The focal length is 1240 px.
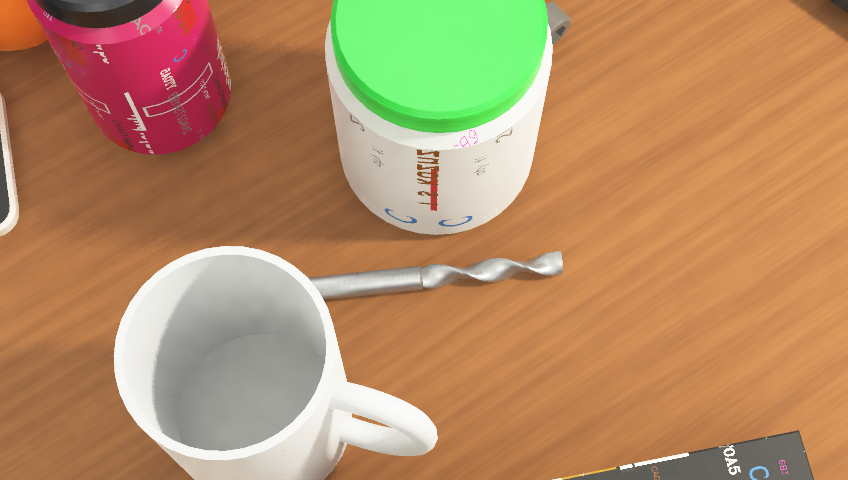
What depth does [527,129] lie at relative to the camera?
1.527ft

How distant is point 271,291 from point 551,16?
0.187 m

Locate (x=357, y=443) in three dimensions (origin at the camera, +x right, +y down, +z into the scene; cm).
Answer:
(-2.5, 7.8, 47.2)

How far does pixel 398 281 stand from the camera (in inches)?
20.14

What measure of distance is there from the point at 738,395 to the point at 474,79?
17.9 cm

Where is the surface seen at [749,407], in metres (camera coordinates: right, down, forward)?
(0.132, 0.068, 0.503)

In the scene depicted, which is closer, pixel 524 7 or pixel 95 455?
pixel 524 7

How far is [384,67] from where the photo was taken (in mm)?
432

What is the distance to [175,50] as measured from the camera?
470mm

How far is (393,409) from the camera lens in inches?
16.38

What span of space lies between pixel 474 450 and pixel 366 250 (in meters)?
0.096

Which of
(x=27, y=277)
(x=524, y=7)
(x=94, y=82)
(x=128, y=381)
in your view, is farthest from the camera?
(x=27, y=277)

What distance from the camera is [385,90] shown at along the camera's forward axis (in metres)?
0.429

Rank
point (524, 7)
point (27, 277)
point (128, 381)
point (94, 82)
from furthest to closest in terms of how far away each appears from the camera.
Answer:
point (27, 277)
point (94, 82)
point (524, 7)
point (128, 381)

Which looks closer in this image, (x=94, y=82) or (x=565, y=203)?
(x=94, y=82)

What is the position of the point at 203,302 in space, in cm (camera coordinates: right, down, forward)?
(-8.1, 2.3, 45.7)

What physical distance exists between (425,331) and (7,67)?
225mm

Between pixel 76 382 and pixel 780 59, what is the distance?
338 mm

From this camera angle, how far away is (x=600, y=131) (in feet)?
1.792

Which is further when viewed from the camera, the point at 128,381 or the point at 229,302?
the point at 229,302

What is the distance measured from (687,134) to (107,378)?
0.883ft

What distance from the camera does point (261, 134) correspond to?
0.546 m

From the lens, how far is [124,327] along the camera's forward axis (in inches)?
16.16
